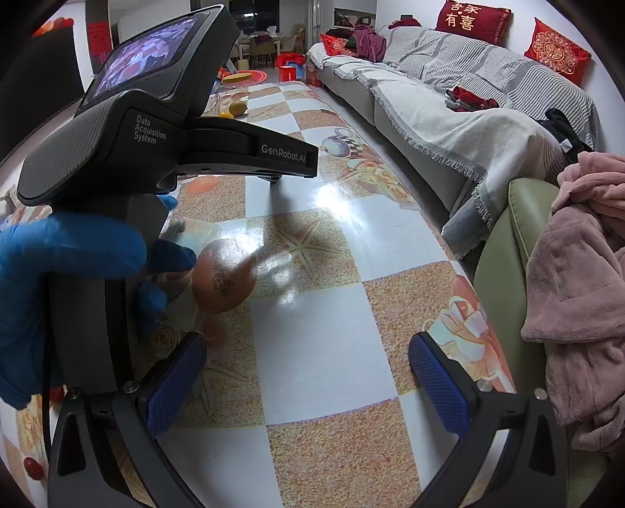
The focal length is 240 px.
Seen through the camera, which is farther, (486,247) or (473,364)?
(486,247)

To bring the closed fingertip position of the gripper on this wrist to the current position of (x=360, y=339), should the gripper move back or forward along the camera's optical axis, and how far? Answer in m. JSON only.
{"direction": "back", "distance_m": 0.023}

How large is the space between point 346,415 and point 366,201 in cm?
13.2

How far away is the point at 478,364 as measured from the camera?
9.0cm

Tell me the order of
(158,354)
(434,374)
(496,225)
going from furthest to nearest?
1. (496,225)
2. (158,354)
3. (434,374)

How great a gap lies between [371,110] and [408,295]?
143.1 cm

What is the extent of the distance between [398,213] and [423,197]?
3.087 ft

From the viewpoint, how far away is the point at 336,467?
73 millimetres

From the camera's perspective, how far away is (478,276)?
58.3cm

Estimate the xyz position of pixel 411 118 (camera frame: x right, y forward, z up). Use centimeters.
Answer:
(42.7, 78.0, 60.6)

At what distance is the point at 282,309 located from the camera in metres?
0.118

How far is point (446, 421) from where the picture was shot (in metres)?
0.061

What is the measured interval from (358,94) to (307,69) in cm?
164.4

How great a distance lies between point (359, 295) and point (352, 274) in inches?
0.52

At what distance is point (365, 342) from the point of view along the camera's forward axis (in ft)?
0.345

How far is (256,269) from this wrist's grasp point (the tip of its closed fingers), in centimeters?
4.5

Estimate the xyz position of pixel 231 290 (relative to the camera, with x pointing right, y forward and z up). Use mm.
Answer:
(-41, 126, -13)

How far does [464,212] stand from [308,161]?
660 mm

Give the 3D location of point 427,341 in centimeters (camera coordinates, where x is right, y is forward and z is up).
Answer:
(5.1, 8.9, -3.1)

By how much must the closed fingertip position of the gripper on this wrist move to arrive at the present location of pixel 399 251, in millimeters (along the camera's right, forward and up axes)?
(53, 5, 46)

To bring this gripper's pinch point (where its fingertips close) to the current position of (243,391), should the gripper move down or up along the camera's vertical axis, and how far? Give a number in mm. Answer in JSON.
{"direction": "down", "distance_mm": 20}

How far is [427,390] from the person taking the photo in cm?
7.9

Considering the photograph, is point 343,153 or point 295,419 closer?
point 295,419

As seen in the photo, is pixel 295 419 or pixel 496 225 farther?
pixel 496 225

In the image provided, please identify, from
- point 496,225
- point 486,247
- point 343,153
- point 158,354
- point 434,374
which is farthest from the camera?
point 486,247

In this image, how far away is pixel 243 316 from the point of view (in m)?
0.117

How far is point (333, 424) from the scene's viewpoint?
8.5 cm
